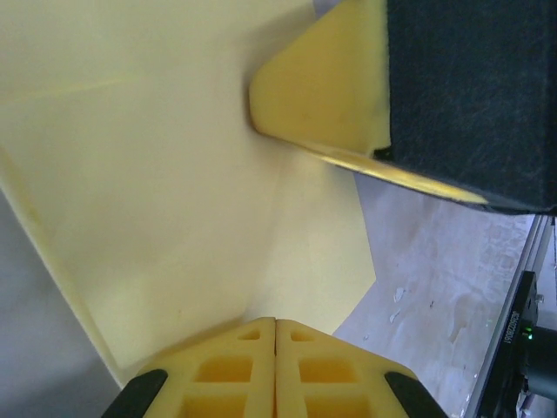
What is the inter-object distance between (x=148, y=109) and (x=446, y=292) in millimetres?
200

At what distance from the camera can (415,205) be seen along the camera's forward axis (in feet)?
0.56

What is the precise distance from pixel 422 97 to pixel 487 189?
0.02 meters

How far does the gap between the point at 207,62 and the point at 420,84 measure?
0.05m

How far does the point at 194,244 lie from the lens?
82mm

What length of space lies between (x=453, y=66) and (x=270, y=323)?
0.07m

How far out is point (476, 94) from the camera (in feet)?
0.21

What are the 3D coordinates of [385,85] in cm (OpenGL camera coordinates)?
(2.2, 2.4, -6.6)

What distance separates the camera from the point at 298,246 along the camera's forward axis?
0.11 metres

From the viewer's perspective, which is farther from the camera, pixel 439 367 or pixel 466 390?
pixel 466 390

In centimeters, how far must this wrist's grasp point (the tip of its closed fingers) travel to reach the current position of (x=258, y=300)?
1.1

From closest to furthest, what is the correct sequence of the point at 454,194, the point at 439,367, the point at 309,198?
the point at 454,194, the point at 309,198, the point at 439,367

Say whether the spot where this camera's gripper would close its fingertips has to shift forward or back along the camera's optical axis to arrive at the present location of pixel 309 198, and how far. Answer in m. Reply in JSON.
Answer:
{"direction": "forward", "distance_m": 0.018}

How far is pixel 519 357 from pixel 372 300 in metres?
0.27

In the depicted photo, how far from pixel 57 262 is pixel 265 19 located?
0.265ft

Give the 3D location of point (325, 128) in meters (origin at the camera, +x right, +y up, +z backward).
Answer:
(0.011, 0.018, -0.075)

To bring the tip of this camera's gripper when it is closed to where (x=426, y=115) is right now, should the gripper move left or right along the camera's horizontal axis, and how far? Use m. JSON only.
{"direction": "right", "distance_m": 0.029}

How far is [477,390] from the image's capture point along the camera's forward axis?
10.37 inches

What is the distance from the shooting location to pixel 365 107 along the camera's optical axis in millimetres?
68

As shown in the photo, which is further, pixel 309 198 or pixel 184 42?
pixel 309 198

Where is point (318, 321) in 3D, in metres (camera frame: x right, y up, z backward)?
(0.016, -0.038, -0.118)

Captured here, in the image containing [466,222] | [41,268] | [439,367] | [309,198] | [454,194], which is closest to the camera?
[41,268]

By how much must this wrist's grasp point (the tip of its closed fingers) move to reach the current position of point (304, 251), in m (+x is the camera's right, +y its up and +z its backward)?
(0.009, 0.022, -0.017)

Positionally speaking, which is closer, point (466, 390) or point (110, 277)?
point (110, 277)

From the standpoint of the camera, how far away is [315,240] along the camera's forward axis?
115 millimetres

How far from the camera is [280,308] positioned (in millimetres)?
104

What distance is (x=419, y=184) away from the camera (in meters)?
0.09
